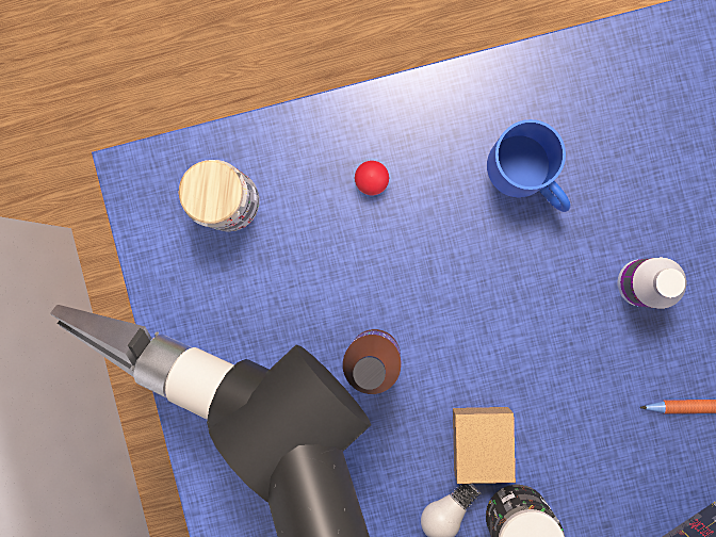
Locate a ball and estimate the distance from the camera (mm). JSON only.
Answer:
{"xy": [372, 177], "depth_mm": 1126}

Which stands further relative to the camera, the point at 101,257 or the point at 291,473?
the point at 101,257

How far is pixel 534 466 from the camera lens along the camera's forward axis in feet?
3.789

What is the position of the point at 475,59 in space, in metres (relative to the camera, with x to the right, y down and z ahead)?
(0.137, -0.244, 1.163)

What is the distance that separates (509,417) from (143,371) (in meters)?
0.397

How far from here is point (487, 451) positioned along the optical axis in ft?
3.607

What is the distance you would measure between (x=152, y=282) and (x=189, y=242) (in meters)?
0.063

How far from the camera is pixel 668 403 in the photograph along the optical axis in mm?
1136

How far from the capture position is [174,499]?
6.086 ft

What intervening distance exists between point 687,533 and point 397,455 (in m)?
0.335

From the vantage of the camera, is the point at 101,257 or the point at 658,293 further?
the point at 101,257

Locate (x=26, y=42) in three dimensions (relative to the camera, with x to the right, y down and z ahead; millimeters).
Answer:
(-615, -420, 1876)

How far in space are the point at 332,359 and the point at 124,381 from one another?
0.810 metres

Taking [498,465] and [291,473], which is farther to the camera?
[498,465]

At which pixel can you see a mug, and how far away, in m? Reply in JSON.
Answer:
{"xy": [529, 162], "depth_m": 1.155}

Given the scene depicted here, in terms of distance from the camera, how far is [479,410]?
3.704 feet

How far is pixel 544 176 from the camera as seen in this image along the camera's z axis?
1.155 m

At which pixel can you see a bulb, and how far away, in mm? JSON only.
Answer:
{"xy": [448, 511], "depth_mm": 1119}

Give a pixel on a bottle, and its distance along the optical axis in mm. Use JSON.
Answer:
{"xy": [372, 361], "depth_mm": 933}

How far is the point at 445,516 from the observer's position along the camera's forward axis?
1.116 m

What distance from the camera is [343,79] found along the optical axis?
6.078 feet
